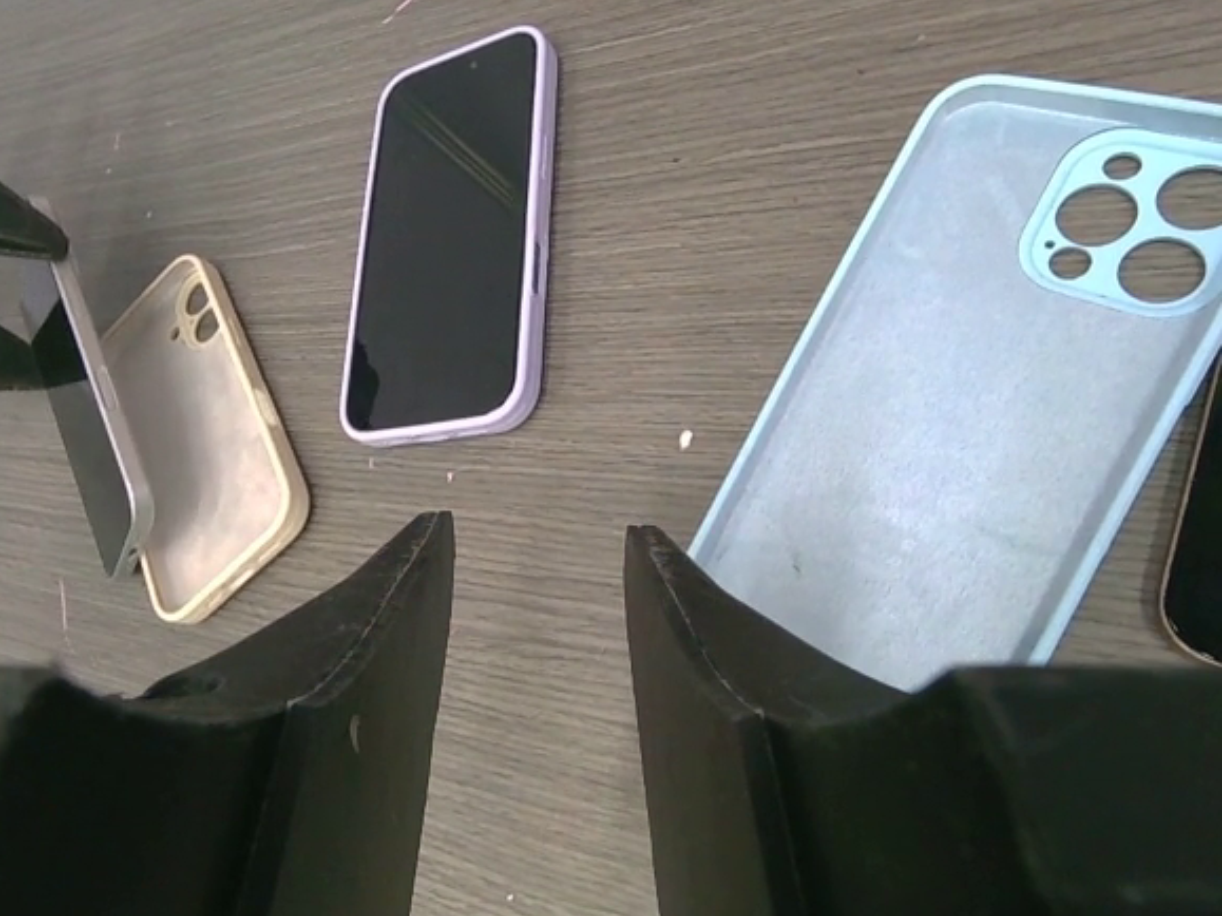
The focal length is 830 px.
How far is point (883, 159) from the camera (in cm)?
22.9
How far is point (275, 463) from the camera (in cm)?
30.0
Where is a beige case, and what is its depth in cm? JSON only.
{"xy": [231, 490], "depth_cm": 31.7}
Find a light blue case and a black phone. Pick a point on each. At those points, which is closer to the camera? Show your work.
Light blue case: pixel (961, 429), depth ≈ 19.7 cm
Black phone: pixel (1182, 592), depth ≈ 16.7 cm
Depths: 16.7 < 19.7
Closer: black phone
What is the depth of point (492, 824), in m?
0.231
